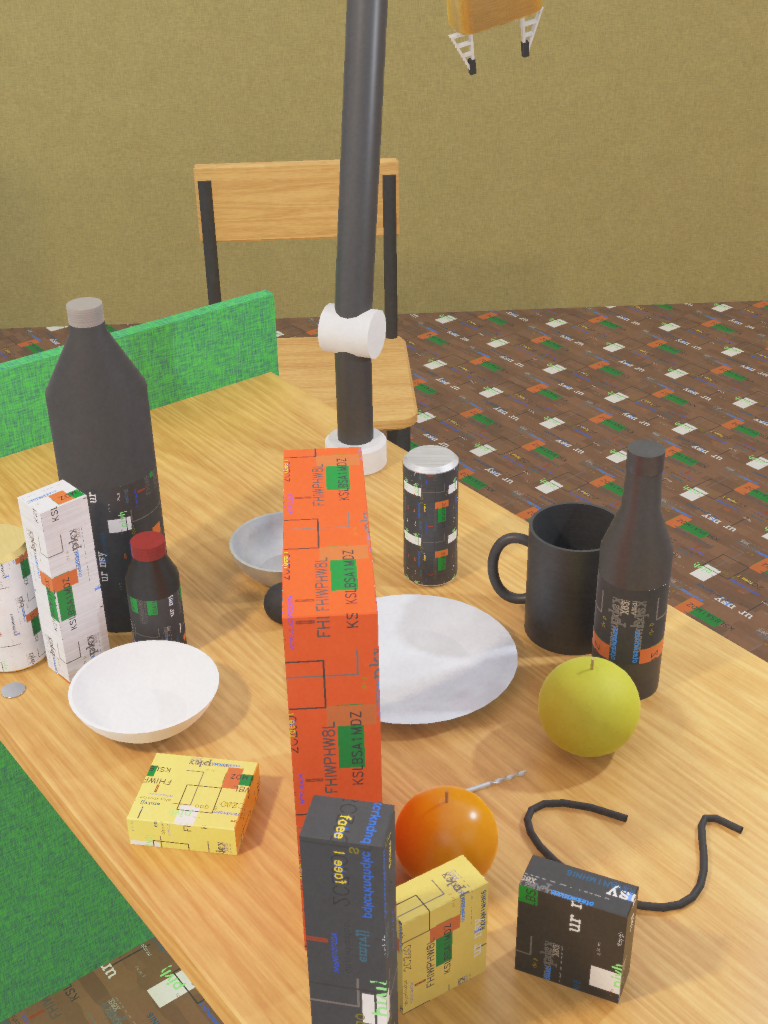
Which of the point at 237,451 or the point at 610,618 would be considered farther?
the point at 237,451

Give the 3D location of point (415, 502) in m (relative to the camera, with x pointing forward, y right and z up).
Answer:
(1.236, 0.030, 0.009)

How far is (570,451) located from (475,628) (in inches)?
87.73

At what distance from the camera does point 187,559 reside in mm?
1336

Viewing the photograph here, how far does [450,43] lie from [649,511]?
3058 millimetres

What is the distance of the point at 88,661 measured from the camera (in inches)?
45.84

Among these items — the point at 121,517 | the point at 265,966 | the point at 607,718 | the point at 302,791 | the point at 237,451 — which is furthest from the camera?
the point at 237,451

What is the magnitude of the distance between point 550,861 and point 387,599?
424 mm

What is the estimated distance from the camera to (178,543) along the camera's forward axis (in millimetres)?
1363

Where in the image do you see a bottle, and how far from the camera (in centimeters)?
[154, 591], 114.2 centimeters

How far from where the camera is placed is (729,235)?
4133mm

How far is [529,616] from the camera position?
1.199 m

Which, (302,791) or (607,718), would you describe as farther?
(607,718)

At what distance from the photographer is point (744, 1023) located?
0.846 m

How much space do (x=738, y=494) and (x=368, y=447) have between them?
75.79 inches

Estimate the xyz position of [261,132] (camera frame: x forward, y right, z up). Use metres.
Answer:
(3.888, -0.364, 1.129)

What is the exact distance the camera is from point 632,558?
105.8cm

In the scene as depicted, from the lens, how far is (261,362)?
1.712 meters
